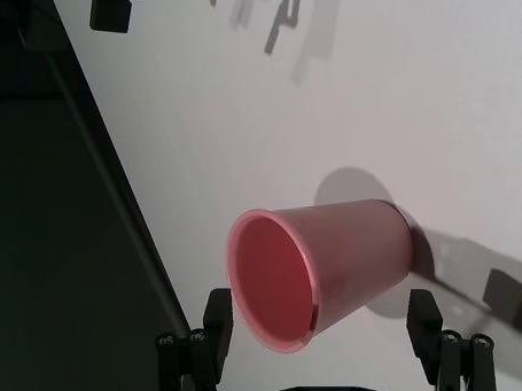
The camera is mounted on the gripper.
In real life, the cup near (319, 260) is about 9.4 cm long.
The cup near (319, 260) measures 5.5 cm across.
